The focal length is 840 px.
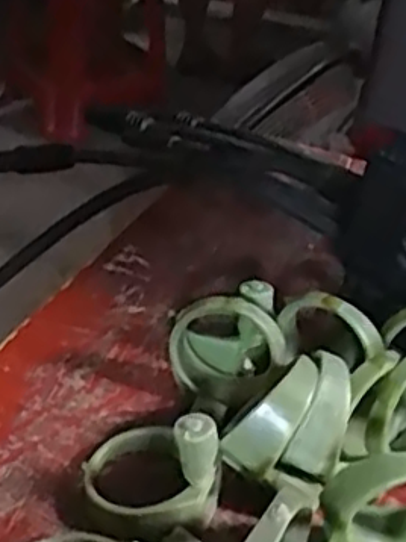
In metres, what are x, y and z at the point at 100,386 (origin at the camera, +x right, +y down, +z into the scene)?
(-0.025, 0.029, 0.207)

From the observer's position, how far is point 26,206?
215.6 centimetres

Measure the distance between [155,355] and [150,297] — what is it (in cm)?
2.5

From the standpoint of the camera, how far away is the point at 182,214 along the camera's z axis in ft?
0.945

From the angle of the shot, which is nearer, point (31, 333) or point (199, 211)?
point (31, 333)

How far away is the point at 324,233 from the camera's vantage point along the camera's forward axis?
0.885 ft

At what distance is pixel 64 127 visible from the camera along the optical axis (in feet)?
7.112

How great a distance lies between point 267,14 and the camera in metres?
2.734

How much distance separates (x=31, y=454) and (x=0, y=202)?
2.088m

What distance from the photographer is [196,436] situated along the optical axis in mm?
163

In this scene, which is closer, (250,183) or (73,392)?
(73,392)

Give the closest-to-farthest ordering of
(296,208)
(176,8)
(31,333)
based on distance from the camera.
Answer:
(31,333) < (296,208) < (176,8)

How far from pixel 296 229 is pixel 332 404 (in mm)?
108

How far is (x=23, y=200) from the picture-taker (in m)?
2.159

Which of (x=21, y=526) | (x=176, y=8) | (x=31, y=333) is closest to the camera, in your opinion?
(x=21, y=526)

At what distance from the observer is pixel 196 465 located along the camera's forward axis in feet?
0.545

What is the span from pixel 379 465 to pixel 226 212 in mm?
147

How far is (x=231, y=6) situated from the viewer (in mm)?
2807

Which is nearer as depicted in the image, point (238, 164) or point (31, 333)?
point (31, 333)

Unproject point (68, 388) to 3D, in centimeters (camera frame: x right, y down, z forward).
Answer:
(-3.3, 2.9, 20.5)

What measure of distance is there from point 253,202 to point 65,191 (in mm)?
1831

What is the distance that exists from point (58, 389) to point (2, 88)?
2167mm

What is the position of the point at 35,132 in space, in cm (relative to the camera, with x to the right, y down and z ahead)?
(-43.9, -36.3, 219.6)
